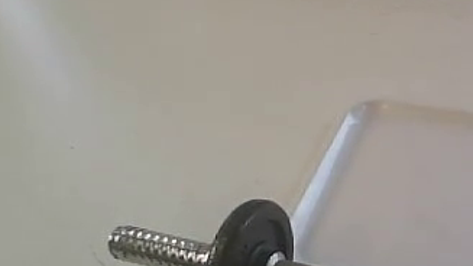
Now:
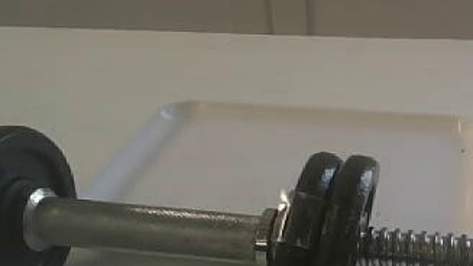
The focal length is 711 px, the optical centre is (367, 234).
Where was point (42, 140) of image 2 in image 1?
[275, 209]
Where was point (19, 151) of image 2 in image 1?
[255, 224]
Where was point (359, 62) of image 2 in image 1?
out of view
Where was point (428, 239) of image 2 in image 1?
out of view
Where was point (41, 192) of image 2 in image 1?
[275, 257]
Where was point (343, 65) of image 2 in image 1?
out of view
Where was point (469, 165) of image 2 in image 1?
out of view
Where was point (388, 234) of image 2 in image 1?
out of view
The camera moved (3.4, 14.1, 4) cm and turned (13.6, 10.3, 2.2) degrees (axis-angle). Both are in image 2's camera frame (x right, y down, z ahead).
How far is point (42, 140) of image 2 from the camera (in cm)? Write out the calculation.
In image 1: (275, 209)
Lens distortion: small
Corrected for the turn = (275, 209) rotated by (-13.6, -10.3, -2.2) degrees = (139, 389)
Disparity in y = 389 − 140 = 249 px
Pixels from centre = 389 − 234 = 155 px
Depth = (focal length × move down − pixels from centre × move ahead) / disparity = (711 × 14.1 − 155 × 4) / 249 = (10025.1 − 620) / 249 = 9405.1 / 249 = 37.8 cm
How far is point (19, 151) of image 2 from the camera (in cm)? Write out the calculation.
In image 1: (255, 224)
Lens distortion: small
Corrected for the turn = (255, 224) rotated by (-13.6, -10.3, -2.2) degrees = (116, 407)
Disparity in y = 407 − 151 = 256 px
Pixels from centre = 407 − 234 = 173 px
Depth = (focal length × move down − pixels from centre × move ahead) / disparity = (711 × 14.1 − 173 × 4) / 256 = (10025.1 − 692) / 256 = 9333.1 / 256 = 36.5 cm
